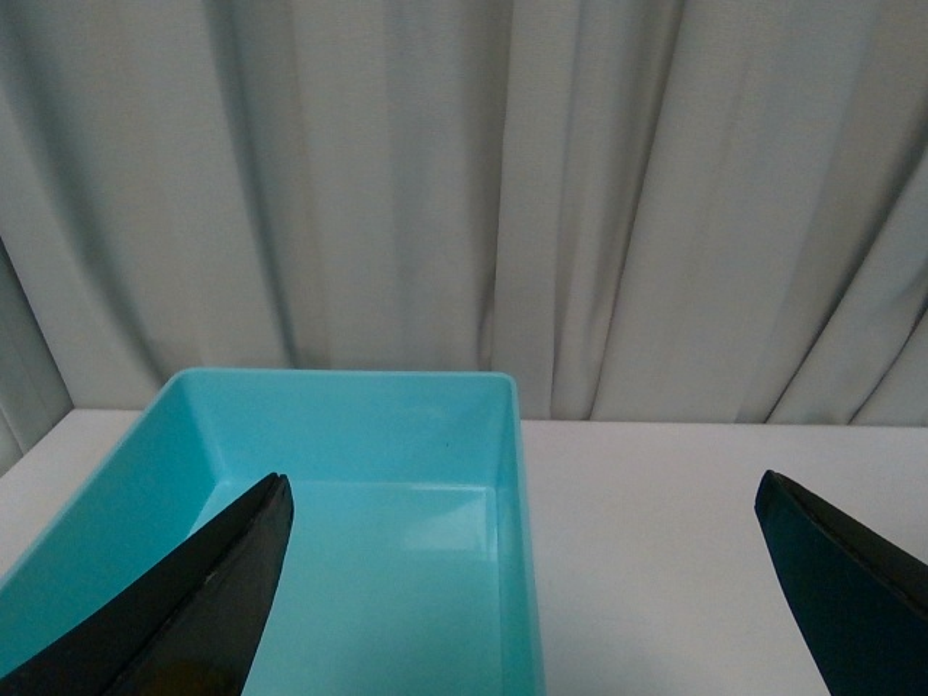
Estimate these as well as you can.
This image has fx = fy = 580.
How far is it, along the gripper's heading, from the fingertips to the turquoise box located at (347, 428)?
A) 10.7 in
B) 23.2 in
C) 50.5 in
A
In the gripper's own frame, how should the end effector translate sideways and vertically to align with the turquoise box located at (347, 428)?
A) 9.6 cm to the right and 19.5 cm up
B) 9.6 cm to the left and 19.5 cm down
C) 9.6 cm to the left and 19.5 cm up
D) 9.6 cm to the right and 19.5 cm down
B
